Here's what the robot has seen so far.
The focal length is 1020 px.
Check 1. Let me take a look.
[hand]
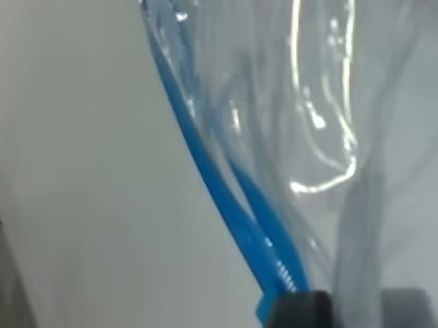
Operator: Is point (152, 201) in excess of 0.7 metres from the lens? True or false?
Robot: False.
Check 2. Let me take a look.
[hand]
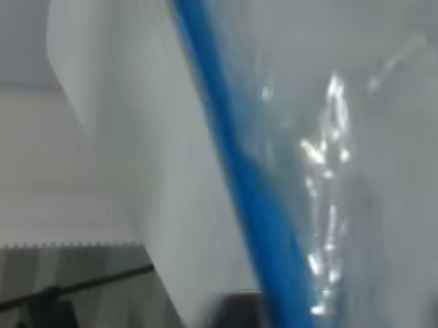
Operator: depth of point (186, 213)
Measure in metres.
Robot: It's 0.596 metres away.
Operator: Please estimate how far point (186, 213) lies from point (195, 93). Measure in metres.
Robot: Roughly 0.069 metres in a straight line.
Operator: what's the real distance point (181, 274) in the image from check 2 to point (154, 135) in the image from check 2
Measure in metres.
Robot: Straight line: 0.098 metres.
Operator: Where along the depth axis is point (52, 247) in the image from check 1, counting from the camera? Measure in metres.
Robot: About 0.431 metres.
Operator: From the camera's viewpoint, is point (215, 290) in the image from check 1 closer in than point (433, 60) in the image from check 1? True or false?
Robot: False.
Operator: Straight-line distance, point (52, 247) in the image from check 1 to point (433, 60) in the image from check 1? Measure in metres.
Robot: Best guess: 0.258 metres.
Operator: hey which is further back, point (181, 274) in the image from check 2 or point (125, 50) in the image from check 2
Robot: Point (125, 50) in the image from check 2 is further.
